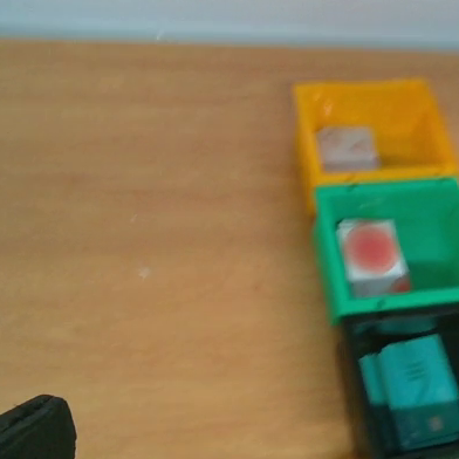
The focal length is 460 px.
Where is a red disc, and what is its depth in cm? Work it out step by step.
Position in the image: (370, 247)
Edges: (347, 235), (396, 260)
Size in pixels = √((396 - 347)² + (260 - 235)²) = 55 px
True size ≈ 5.3 cm
Depth = focal length · true size / size in pixels = 460 · 5.3 / 55 = 44.3 cm
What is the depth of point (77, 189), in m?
0.474
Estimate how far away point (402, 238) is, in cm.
48.7
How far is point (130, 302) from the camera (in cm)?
43.2
